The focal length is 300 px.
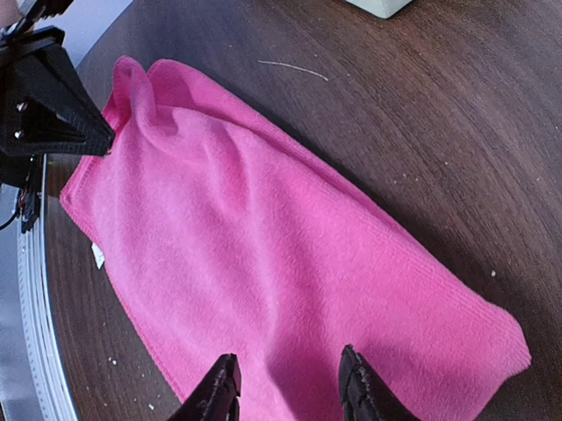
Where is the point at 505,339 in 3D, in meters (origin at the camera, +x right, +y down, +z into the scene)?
(0.077, 0.046, 0.077)

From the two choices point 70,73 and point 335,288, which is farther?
point 70,73

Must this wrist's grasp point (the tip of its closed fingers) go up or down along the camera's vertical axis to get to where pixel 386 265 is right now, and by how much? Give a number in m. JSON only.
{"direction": "up", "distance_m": 0.034}

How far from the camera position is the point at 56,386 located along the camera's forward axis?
0.231 m

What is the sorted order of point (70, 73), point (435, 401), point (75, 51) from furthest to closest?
1. point (75, 51)
2. point (70, 73)
3. point (435, 401)

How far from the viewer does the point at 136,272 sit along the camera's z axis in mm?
160

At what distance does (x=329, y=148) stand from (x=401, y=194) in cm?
4.2

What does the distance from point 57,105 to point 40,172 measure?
12.52 inches

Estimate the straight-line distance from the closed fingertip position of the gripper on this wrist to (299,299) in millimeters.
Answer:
29

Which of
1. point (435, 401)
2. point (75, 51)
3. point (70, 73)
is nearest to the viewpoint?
point (435, 401)

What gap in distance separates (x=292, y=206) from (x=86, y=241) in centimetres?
21.7

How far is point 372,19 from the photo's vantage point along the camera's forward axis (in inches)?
5.81

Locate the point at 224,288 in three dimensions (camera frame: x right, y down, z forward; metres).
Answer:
(-0.028, 0.037, 0.133)

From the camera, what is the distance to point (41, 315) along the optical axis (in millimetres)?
267

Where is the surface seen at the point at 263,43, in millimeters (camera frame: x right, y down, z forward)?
(-14, -112, 180)

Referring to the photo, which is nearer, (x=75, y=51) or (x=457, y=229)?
(x=457, y=229)

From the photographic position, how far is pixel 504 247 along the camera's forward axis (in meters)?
0.098

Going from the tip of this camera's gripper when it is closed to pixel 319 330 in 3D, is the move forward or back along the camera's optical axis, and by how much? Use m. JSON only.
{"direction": "forward", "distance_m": 0.018}

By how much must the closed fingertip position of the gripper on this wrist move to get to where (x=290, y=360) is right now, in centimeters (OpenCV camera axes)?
(0.0, 0.6, 1.6)

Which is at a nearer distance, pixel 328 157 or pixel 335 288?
pixel 335 288

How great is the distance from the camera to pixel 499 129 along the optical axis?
0.351 feet

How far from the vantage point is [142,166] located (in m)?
0.184

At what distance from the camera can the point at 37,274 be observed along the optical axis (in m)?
0.287

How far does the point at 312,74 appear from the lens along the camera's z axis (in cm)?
15.7

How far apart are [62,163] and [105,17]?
255 millimetres

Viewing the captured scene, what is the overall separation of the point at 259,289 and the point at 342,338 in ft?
0.135

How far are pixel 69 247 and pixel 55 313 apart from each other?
0.273 ft
